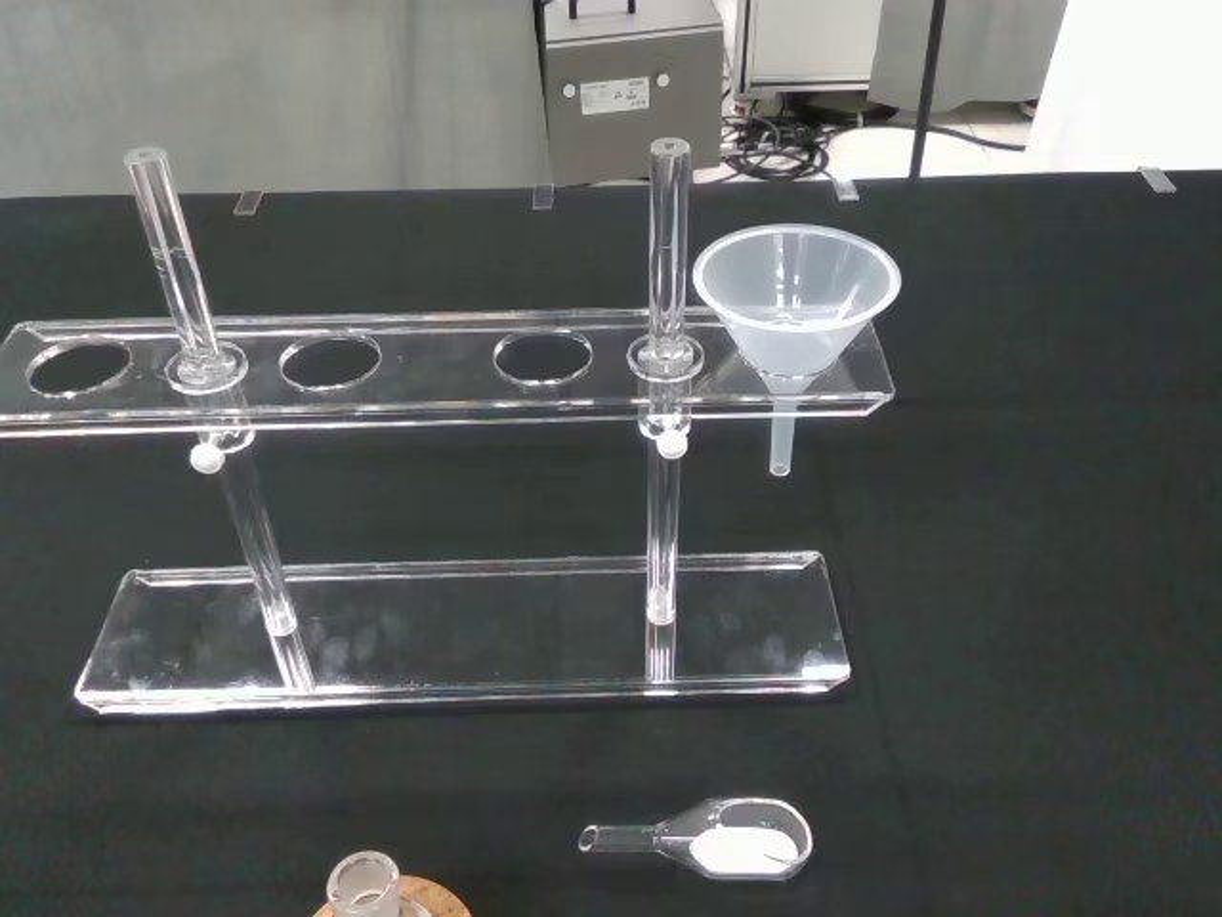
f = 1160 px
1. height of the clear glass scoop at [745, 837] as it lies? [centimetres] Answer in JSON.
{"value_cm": 2.2}
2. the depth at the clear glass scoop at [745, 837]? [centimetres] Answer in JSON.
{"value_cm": 53.4}
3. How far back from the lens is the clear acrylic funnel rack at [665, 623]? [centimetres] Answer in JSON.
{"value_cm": 63.7}
